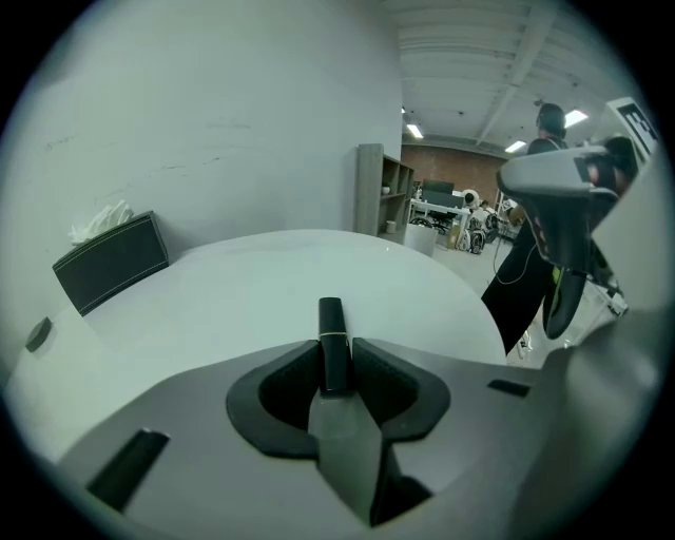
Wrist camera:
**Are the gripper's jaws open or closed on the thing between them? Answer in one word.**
Closed

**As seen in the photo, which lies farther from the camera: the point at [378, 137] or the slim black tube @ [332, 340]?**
the point at [378, 137]

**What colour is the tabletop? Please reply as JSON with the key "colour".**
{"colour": "white"}

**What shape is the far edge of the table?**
Rounded, a smooth curve

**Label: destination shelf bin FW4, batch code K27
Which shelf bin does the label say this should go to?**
Bin FW4

